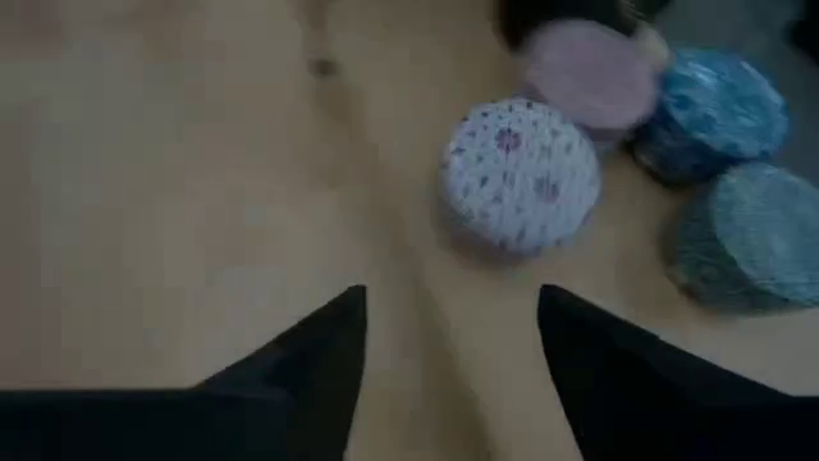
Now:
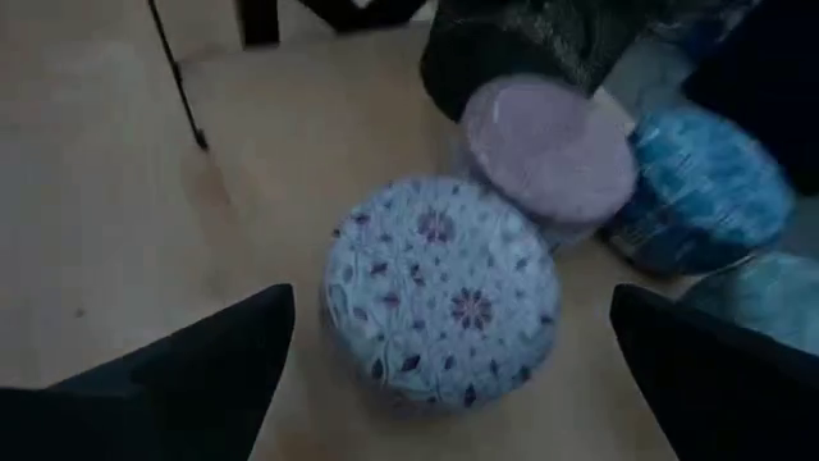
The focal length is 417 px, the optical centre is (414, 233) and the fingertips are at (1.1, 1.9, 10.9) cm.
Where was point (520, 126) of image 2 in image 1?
[570, 61]
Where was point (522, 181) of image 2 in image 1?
[569, 102]
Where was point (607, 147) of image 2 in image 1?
[635, 78]
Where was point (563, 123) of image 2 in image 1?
[602, 59]
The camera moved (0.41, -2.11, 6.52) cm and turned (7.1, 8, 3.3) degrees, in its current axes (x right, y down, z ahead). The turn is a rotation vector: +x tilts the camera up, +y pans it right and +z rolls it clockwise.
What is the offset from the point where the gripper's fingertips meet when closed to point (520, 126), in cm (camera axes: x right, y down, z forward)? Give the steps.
Match in image 1: (570, 61)
Lens distortion: small, but the point shifts too little to triangulate reliably
Depth by eye ≈ 13.9 cm
Right of the camera = (x − centre x) × depth ÷ focal length = (520 − 414) × 13.9 ÷ 417 = 3.5 cm
Down from the camera = (y − centre y) × depth ÷ focal length = (126 − 233) × 13.9 ÷ 417 = -3.6 cm
From the fingertips = (right, down, depth) − fingertips = (3.5, -3.6, 13.9) − (1.1, 1.9, 10.9) = (2.4, -5.5, 3.0) cm
Between the fingers? no
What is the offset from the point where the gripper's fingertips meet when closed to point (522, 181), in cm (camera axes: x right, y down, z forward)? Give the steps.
Match in image 1: (569, 102)
Lens distortion: small
Corrected for the turn = (569, 102) rotated by (-7.1, -8, -3.3) degrees = (496, 154)
Shift in y = 154 − 181 = -27 px
Pixels from centre = 154 − 233 = -79 px
Depth = (focal length × move down − pixels from centre × move ahead) ÷ shift = (417 × (-2.11) − (-79) × 6.52) ÷ (-27) = (-879.87 − (-515.08)) ÷ (-27) = -364.79 ÷ (-27) = 13.5 cm
Right of the camera = (x − centre x) × depth ÷ focal length = (522 − 414) × 13.5 ÷ 417 = 3.5 cm
Down from the camera = (y − centre y) × depth ÷ focal length = (181 − 233) × 13.5 ÷ 417 = -1.7 cm
From the fingertips = (right, down, depth) − fingertips = (3.5, -1.7, 13.5) − (1.1, 1.9, 10.9) = (2.4, -3.6, 2.6) cm
Between the fingers? no
